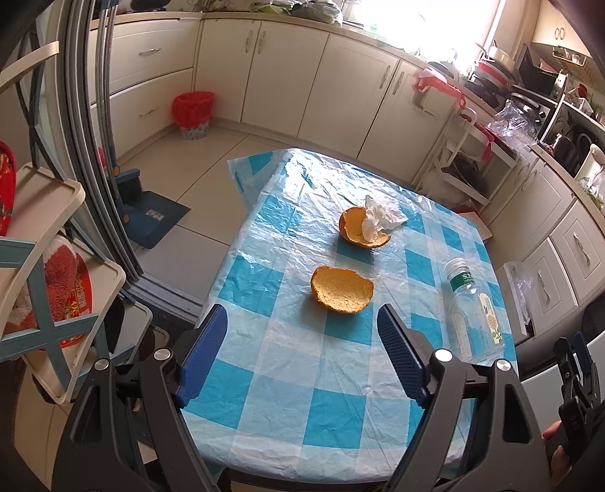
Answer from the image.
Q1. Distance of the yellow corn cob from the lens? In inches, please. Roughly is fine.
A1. This photo doesn't show any yellow corn cob.

Q2. Locate the blue-checked table with one point.
A2. x=303, y=409

Q3. Give a pixel on the red-lined trash bin, and its distance along the optical axis in inches.
A3. x=193, y=114, 40 inches

Q4. Do you have the white shelf rack in sight? Write 1 for yes and 0 for no.
A4. 1

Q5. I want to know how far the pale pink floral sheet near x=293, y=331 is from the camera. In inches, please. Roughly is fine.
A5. I don't see the pale pink floral sheet anywhere in the frame.

Q6. What's the range from the camera to the crumpled white tissue? In inches, please. Roughly is fine.
A6. Somewhere near 13 inches.

